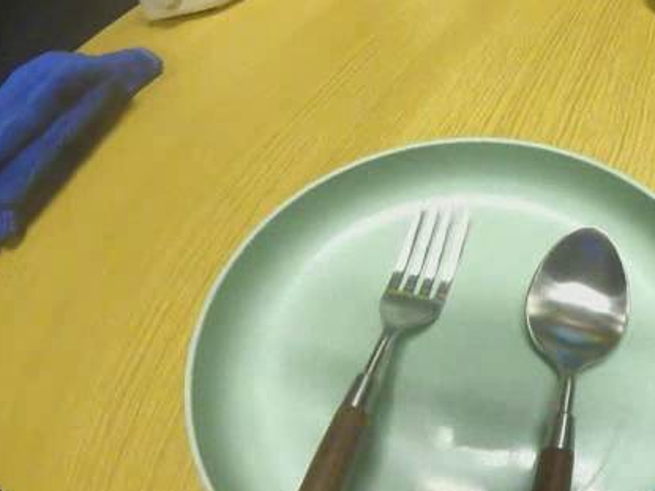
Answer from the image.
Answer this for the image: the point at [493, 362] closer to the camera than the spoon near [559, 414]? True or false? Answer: False
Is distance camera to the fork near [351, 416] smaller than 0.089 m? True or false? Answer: False
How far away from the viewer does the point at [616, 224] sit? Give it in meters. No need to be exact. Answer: Around 0.19 m
